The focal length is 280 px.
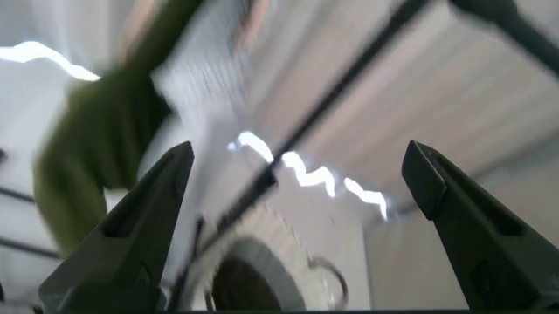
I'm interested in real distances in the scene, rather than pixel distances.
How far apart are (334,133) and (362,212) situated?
2.067ft

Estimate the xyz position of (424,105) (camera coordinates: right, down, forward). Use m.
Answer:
(0.592, -0.200, 1.119)

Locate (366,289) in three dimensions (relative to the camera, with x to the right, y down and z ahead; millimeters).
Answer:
(450, 673, 1400)

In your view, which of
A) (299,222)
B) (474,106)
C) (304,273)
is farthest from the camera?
(299,222)

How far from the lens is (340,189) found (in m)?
1.685

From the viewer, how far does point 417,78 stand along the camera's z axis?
1.025 m

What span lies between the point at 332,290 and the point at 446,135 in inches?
34.83

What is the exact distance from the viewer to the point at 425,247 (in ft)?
4.124

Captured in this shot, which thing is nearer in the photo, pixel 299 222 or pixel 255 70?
pixel 255 70

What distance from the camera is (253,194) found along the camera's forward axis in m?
0.535

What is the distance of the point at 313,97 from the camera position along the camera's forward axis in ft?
3.784

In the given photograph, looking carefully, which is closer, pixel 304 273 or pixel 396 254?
pixel 304 273

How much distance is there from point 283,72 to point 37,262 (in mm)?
1004

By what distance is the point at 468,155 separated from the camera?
1.299 meters

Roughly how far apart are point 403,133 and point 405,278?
0.663 metres

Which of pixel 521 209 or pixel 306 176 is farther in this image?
pixel 306 176

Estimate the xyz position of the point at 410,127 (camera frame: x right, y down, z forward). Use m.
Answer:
(0.585, -0.119, 1.222)

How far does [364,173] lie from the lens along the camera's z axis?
1.542 metres

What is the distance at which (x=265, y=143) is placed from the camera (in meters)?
1.440

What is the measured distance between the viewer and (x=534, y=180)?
1.021 metres

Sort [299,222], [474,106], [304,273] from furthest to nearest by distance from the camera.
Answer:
[299,222] > [474,106] > [304,273]

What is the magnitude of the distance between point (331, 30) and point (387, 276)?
1.139 metres

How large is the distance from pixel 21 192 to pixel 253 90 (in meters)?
0.852
